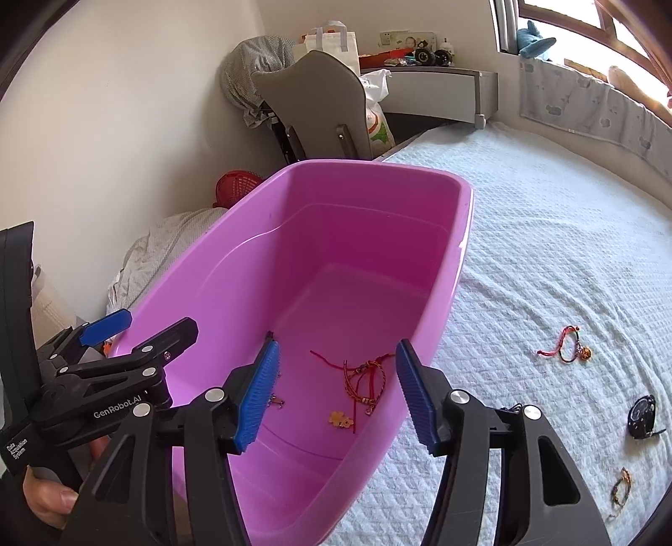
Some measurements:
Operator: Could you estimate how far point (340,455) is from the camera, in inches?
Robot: approximately 10 inches
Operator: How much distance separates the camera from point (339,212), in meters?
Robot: approximately 0.36 meters
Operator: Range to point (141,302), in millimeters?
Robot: approximately 207 millimeters
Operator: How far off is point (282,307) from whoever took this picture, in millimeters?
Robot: approximately 391 millimeters
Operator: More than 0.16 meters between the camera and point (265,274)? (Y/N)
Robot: Y
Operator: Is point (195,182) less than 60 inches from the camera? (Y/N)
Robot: Y
